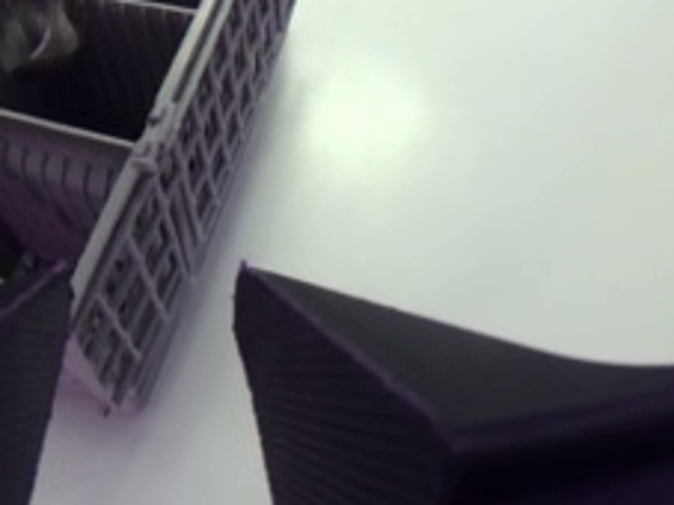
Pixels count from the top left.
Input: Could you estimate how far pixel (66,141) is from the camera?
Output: I'd estimate 17.2 cm.
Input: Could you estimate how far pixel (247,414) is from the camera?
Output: I'd estimate 25.2 cm.
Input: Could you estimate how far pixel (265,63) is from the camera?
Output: I'd estimate 25.6 cm.
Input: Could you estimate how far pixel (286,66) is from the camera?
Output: I'd estimate 32.0 cm.
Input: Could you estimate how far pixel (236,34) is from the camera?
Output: I'd estimate 20.6 cm.
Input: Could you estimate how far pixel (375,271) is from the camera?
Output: I'd estimate 28.0 cm.
